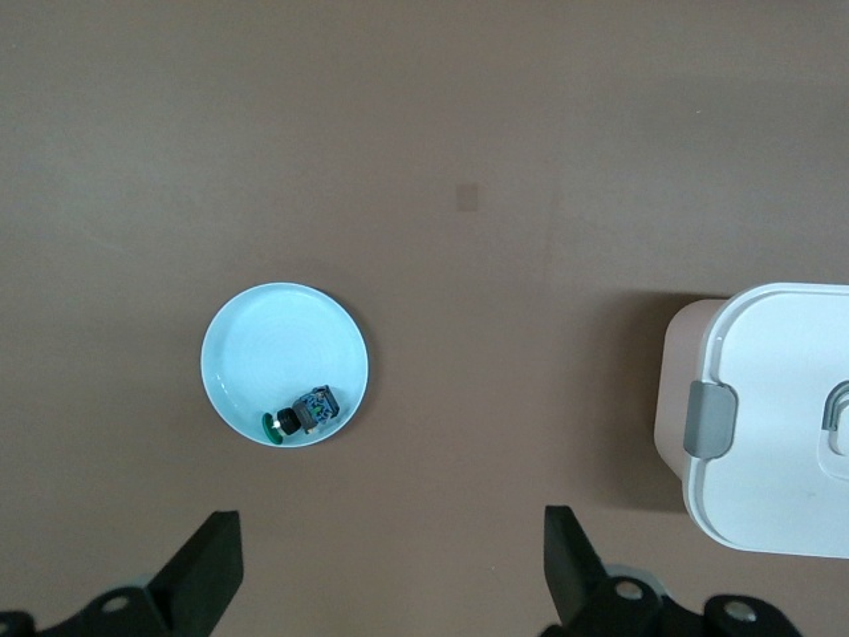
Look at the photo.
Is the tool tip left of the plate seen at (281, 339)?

No.

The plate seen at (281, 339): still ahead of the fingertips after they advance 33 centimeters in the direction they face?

Yes.

